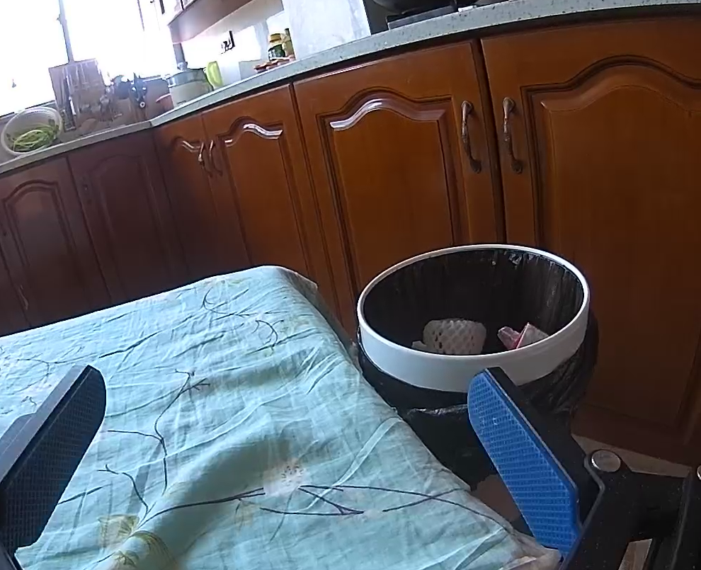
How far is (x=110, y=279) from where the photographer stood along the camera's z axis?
1.45 metres

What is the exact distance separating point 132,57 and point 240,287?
2030mm

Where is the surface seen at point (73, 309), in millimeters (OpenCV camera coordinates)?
(-1003, 110, 1366)

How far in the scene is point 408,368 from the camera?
29.4cm

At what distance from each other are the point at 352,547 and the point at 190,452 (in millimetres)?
129

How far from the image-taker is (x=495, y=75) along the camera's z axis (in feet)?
1.82

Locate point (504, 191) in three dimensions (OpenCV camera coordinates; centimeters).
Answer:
(24.0, -13.7, 63.2)

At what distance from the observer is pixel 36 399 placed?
1.082ft

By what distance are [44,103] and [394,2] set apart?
1639mm

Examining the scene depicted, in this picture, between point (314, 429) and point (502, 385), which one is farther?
point (314, 429)

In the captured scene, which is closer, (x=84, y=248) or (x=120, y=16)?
(x=84, y=248)

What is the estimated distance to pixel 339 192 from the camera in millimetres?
888

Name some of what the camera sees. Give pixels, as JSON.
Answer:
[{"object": "white-rimmed bin", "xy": [474, 323]}]

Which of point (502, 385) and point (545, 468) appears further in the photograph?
point (502, 385)

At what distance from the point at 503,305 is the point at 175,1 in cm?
181.7

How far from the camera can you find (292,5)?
1.12 m

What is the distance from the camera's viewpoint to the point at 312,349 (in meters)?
0.36

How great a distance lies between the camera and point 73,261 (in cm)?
134.1
